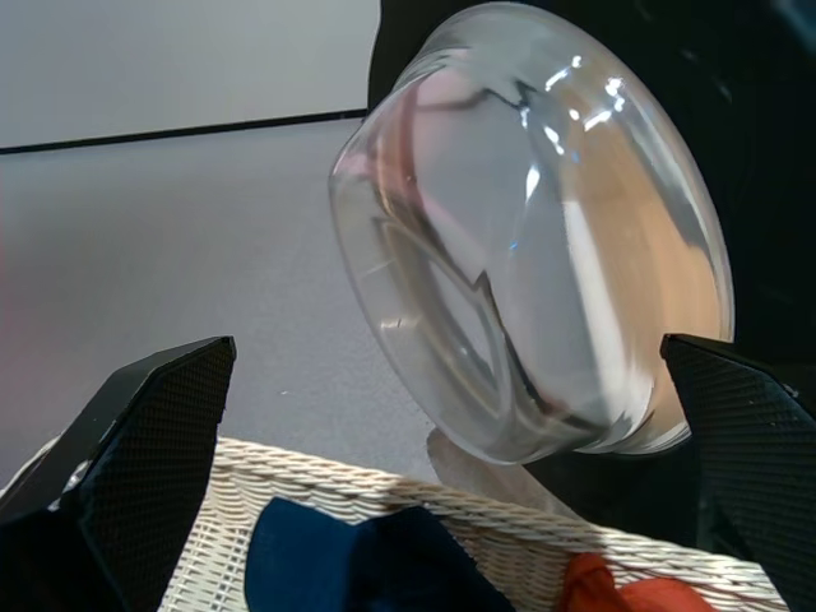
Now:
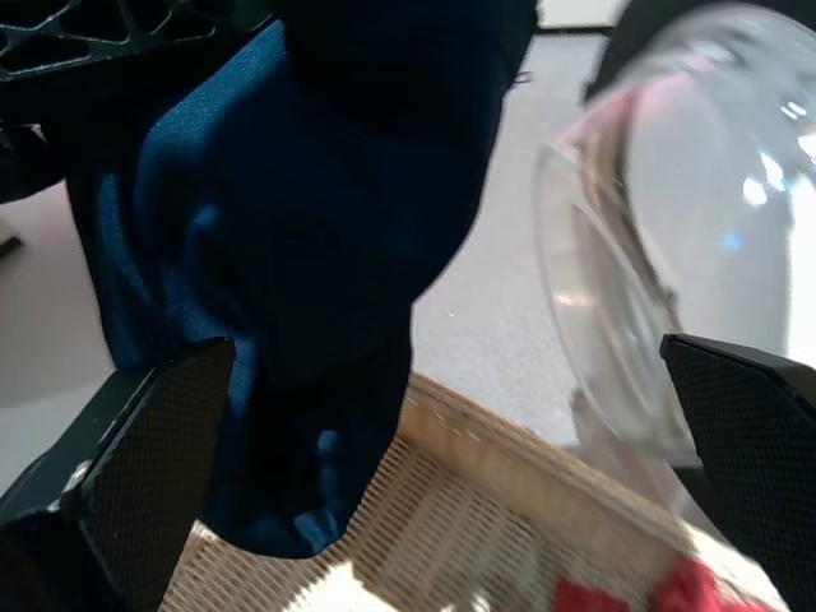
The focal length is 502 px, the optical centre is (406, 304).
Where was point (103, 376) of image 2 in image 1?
out of view
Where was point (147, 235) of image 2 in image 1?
out of view
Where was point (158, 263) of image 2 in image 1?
out of view
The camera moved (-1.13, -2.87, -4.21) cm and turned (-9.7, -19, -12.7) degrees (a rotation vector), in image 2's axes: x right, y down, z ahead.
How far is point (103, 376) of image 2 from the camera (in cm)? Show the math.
Match in image 1: out of view, so can't triangulate
Depth ≈ 88.5 cm
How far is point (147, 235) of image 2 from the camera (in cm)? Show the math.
Match in image 1: out of view, so can't triangulate
Depth ≈ 11.5 cm
